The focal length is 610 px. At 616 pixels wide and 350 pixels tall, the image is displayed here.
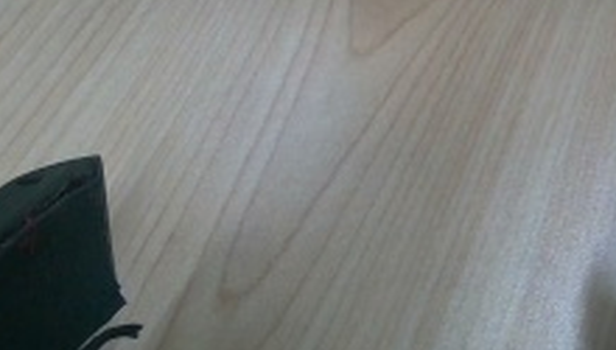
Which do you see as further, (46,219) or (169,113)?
(169,113)

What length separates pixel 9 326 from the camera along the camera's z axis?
0.226 ft

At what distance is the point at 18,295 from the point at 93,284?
16mm

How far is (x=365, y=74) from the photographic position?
127 mm

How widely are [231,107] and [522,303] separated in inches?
2.67

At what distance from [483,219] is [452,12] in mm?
51

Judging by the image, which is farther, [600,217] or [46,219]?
[600,217]

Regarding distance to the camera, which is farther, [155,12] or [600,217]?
[155,12]

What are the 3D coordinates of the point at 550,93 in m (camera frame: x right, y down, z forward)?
(0.049, -0.016, 0.121)

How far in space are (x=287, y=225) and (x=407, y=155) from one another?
2.7cm

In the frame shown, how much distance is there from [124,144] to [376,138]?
51mm

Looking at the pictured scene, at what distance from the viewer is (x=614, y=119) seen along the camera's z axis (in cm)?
11.6

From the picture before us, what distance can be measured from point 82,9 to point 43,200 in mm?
82

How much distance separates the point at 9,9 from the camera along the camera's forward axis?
0.146 metres

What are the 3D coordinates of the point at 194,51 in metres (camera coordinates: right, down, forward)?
(-0.025, -0.027, 0.134)

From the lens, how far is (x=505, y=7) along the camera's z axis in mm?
133

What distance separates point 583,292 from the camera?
0.329 feet

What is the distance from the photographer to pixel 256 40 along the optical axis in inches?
5.28

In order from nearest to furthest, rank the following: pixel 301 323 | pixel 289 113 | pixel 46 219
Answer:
pixel 46 219 → pixel 301 323 → pixel 289 113

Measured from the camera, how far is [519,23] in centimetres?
13.0

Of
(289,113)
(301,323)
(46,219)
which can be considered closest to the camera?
(46,219)

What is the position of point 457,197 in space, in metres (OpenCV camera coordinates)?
(0.028, 0.004, 0.111)

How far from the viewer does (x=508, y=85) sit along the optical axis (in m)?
0.122
